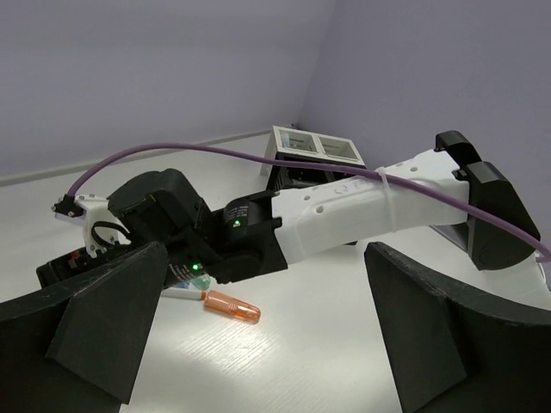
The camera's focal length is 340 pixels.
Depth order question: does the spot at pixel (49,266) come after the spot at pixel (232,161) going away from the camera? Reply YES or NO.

NO

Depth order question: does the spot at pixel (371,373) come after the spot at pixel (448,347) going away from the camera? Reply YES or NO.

YES

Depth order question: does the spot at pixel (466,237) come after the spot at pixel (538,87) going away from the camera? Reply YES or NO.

NO

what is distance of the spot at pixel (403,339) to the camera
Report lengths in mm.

approx. 108 mm

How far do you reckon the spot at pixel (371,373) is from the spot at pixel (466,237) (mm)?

approx. 268 mm

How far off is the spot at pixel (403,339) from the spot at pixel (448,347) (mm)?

approx. 31 mm

